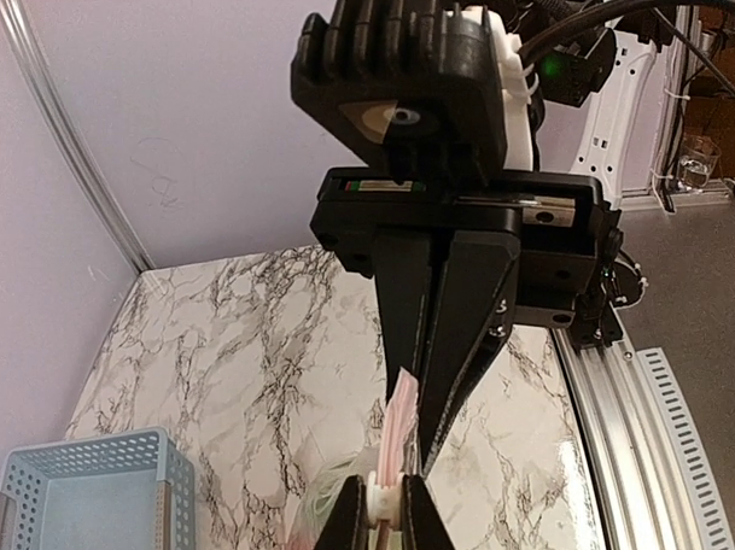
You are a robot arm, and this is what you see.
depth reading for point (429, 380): 112 mm
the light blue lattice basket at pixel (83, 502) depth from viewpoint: 390 mm
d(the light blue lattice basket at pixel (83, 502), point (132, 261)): 490 mm
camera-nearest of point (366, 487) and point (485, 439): point (366, 487)
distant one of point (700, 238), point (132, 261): point (132, 261)
